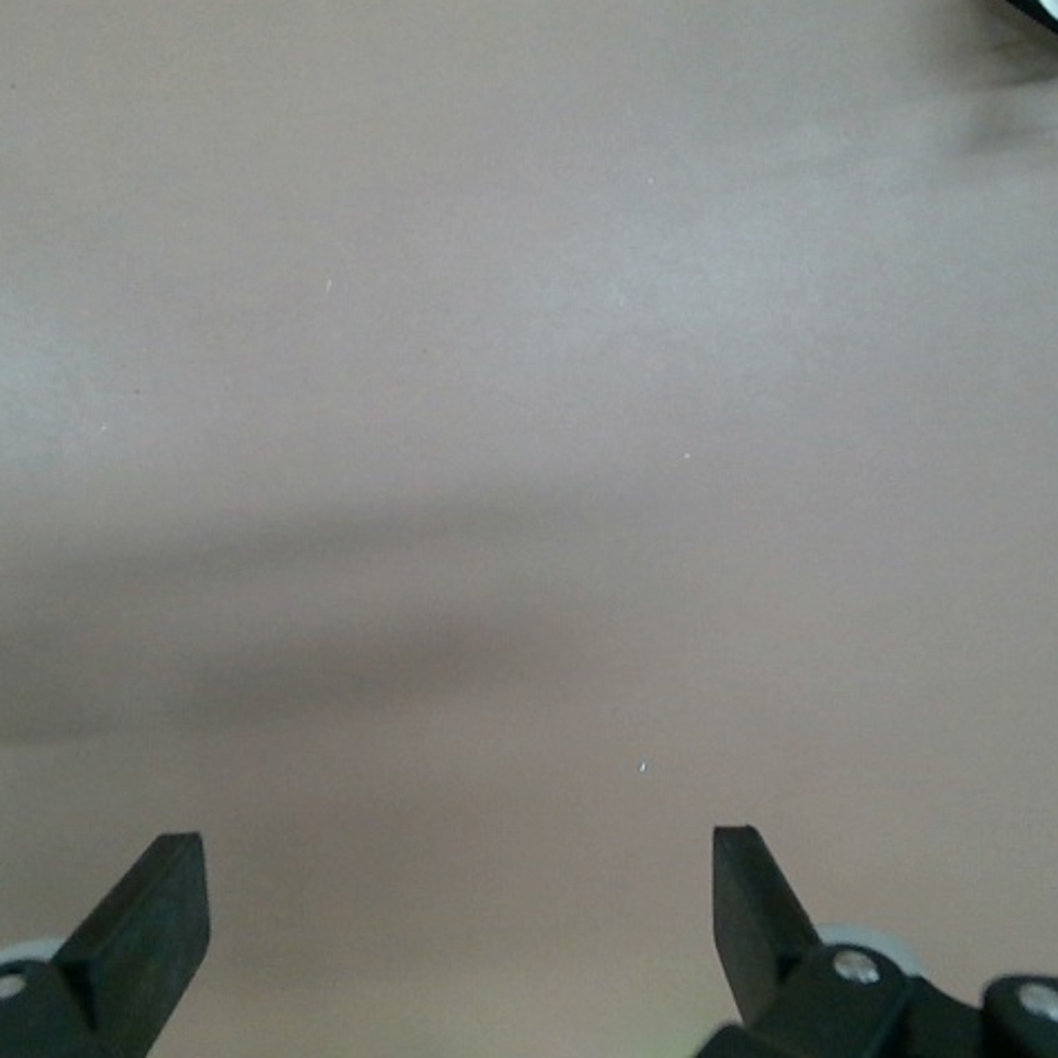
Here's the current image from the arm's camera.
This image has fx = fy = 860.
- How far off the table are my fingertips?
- around 43.0 centimeters
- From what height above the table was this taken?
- around 58.0 centimeters
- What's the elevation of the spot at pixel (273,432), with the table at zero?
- around 0.0 centimeters
